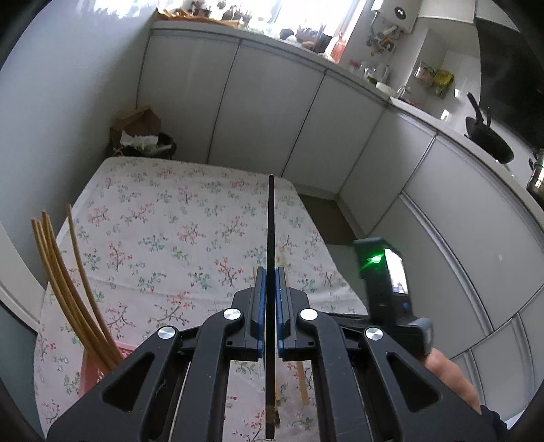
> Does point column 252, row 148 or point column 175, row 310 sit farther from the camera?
point column 252, row 148
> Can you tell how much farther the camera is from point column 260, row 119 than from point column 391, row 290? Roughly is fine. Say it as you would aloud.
seventy-three centimetres
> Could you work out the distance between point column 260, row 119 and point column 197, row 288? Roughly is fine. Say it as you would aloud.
eighty-one centimetres
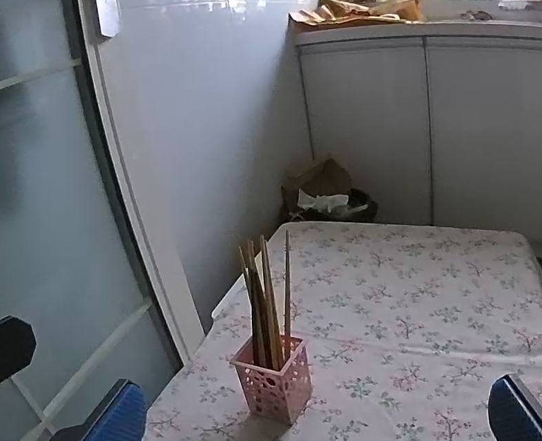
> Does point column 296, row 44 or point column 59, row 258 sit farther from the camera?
point column 296, row 44
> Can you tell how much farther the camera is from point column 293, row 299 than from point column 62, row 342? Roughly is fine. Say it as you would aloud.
thirty-one centimetres
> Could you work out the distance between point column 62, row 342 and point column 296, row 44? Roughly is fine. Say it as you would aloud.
one hundred twelve centimetres
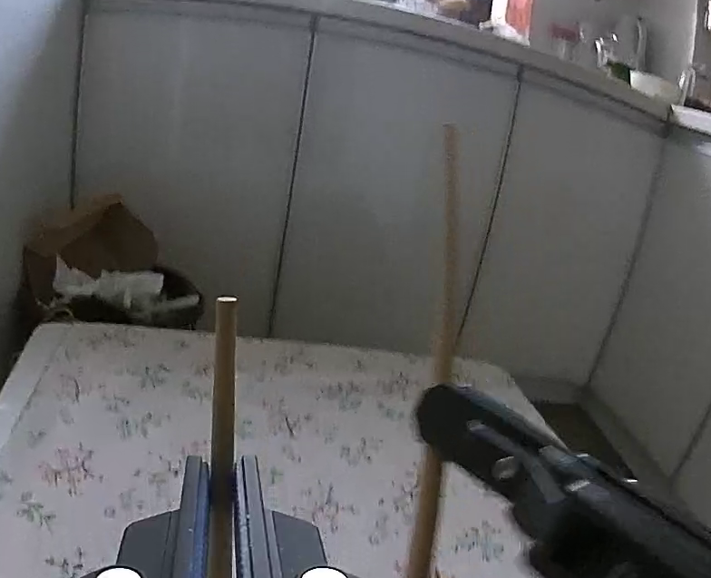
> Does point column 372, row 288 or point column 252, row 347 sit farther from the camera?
point column 372, row 288
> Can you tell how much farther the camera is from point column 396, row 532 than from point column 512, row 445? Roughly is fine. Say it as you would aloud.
twenty-nine centimetres
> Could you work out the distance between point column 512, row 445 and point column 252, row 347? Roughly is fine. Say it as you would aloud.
fifty-one centimetres
